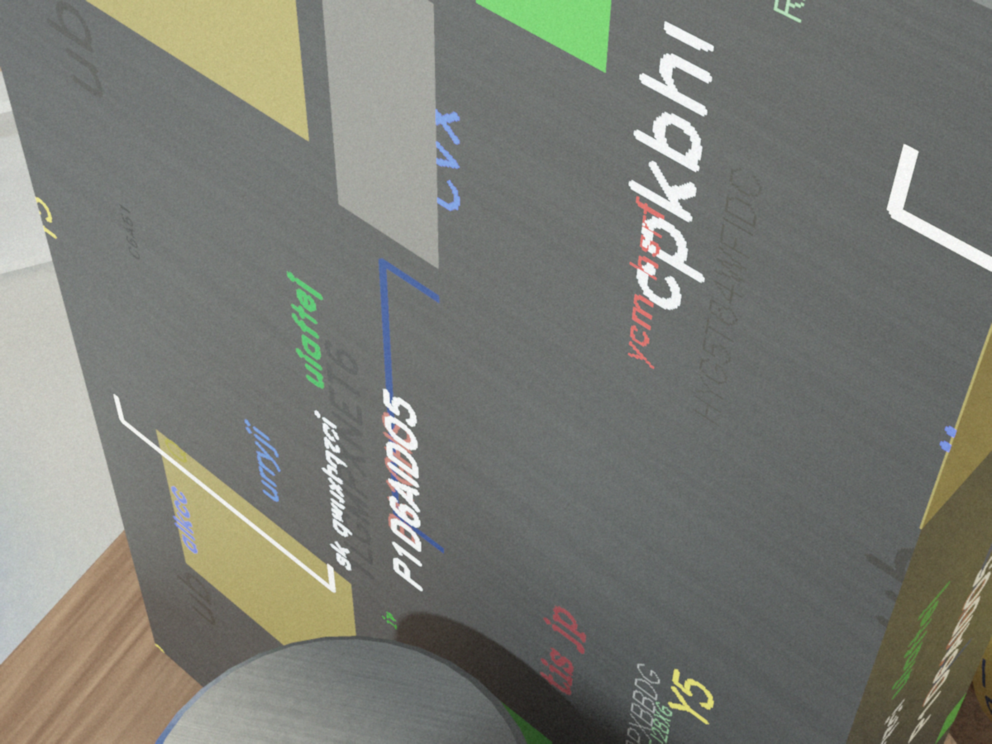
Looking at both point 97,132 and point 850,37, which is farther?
point 97,132

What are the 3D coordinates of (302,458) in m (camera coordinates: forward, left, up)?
(0.296, 0.036, -0.016)

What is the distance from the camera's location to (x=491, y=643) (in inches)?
11.22

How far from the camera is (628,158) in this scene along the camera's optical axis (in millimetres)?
184

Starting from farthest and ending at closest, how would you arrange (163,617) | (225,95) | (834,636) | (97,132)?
(163,617), (97,132), (225,95), (834,636)

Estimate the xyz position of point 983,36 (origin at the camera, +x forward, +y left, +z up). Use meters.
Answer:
(0.142, -0.043, 0.030)

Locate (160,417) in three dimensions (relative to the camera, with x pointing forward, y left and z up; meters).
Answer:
(0.334, 0.070, -0.010)

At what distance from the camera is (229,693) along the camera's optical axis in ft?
0.86

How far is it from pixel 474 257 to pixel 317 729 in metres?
0.09

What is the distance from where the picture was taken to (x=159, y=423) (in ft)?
1.10

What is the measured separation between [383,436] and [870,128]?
0.422 feet

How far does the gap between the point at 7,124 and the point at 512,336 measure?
155.4cm

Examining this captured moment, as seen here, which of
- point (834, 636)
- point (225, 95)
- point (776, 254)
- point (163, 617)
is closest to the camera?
point (776, 254)

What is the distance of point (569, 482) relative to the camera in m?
0.23

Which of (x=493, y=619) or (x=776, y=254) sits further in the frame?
(x=493, y=619)

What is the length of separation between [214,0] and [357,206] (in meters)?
0.04

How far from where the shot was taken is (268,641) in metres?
0.37

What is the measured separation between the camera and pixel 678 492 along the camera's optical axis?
0.22 metres

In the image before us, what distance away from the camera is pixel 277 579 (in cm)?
34.1

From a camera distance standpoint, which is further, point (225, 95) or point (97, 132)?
point (97, 132)

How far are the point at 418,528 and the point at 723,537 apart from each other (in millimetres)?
78

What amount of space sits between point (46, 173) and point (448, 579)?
10.9 cm

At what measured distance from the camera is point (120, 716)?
1.379 ft
